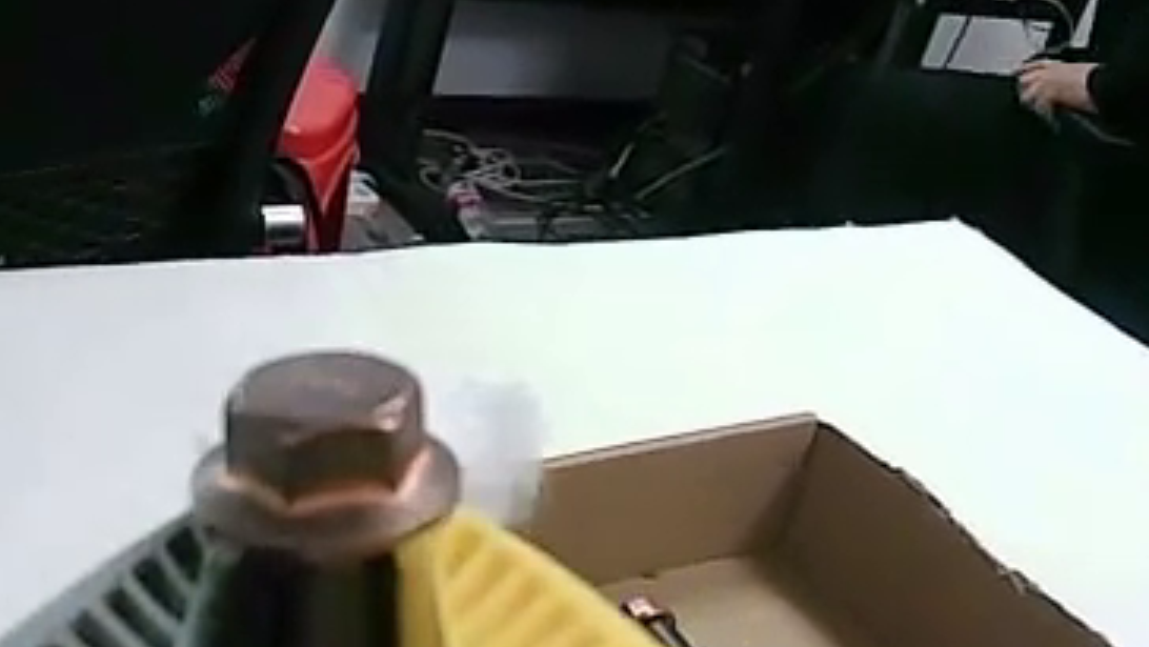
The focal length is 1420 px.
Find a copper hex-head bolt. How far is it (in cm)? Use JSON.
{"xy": [323, 468], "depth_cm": 10.9}
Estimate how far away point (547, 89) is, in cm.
290.4
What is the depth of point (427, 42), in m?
2.71
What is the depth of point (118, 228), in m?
0.91
